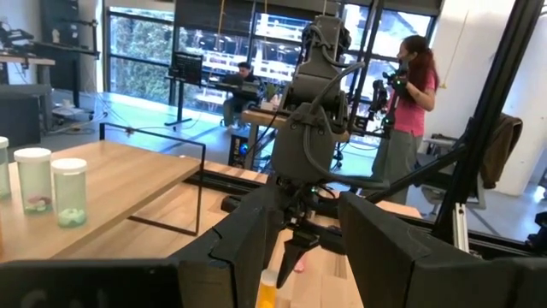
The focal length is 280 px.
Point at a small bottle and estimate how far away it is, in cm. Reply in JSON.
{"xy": [69, 168], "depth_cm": 24.8}
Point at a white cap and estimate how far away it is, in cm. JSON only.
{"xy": [31, 154], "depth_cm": 25.6}
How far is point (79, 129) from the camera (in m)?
3.357
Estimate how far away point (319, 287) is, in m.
0.449
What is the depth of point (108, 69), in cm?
437.1
